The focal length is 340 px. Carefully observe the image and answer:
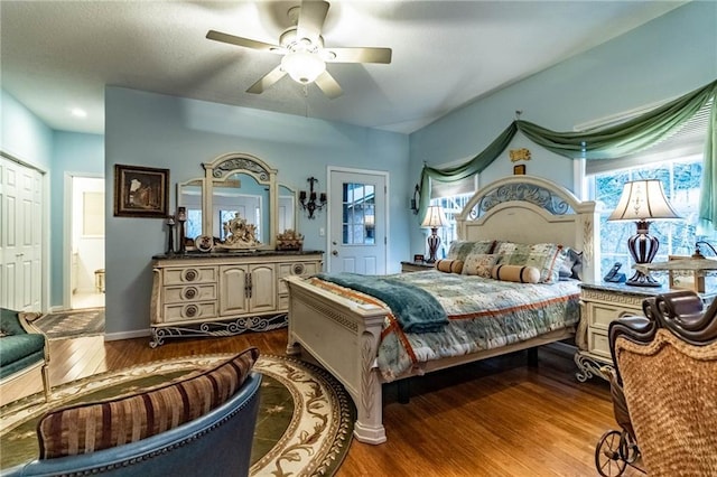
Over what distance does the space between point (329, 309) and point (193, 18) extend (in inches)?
96.1

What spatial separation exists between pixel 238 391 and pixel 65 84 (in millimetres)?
4553

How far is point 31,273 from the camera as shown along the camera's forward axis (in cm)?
465

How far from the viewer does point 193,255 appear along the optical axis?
3723mm

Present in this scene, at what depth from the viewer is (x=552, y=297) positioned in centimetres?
264

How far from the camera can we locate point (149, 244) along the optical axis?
13.1ft

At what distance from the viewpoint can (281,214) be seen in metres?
4.67

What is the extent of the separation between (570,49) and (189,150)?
4.25 m

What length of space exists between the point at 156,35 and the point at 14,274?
3.65m

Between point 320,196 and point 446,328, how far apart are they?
324 centimetres

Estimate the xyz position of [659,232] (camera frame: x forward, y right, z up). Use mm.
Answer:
(2793, 2495, 51)

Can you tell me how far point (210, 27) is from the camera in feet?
8.87

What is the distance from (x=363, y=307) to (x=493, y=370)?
1.66 meters

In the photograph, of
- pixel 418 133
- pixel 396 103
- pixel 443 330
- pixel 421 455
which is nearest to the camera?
pixel 421 455

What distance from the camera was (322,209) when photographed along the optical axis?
195 inches

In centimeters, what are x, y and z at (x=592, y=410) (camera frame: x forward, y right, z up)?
(221, 154, -113)

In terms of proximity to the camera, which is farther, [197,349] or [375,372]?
[197,349]

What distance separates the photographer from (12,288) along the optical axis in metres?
4.16

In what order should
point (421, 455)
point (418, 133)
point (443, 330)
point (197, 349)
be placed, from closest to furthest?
point (421, 455), point (443, 330), point (197, 349), point (418, 133)

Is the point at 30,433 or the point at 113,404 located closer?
the point at 113,404

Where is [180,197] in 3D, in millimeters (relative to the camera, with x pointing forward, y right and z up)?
(4125, -2176, 501)

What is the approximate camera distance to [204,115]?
424cm

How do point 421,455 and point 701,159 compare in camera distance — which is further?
point 701,159
